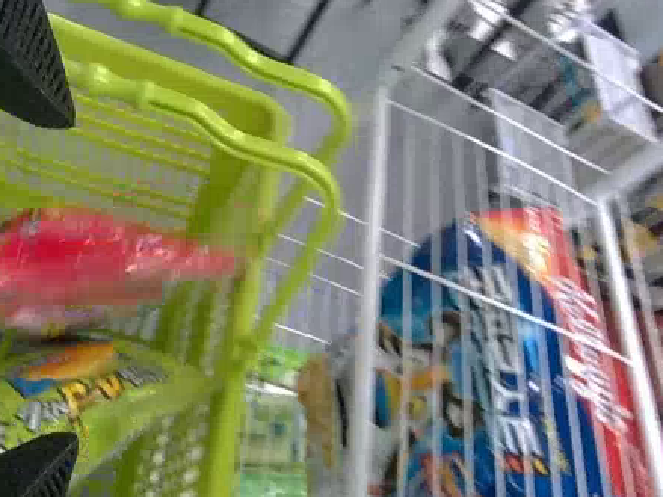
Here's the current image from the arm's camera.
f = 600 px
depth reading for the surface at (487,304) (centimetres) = 49.7
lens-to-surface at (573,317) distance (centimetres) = 49.0
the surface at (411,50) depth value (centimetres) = 47.1
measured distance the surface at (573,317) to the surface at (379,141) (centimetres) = 21.5
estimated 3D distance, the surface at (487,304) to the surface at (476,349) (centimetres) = 3.9
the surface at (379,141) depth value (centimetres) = 46.4
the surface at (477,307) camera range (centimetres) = 50.1
